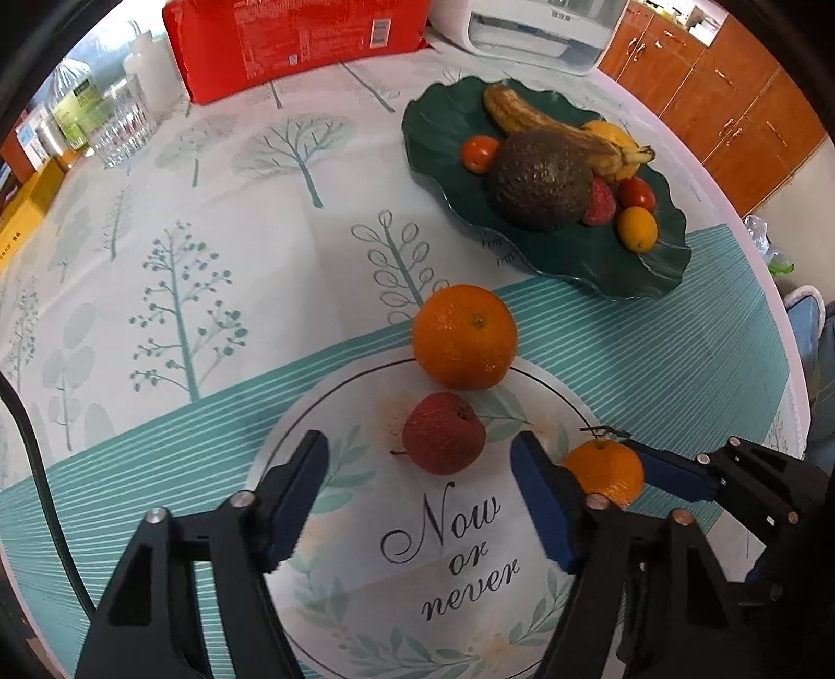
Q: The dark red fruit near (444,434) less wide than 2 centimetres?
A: no
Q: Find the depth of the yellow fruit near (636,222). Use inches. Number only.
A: 6.6
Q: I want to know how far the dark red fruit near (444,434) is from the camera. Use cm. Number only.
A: 11.8
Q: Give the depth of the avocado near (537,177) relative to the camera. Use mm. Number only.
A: 136
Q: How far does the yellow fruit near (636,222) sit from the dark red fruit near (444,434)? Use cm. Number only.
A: 19.1
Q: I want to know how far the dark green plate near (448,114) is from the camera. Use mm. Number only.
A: 197
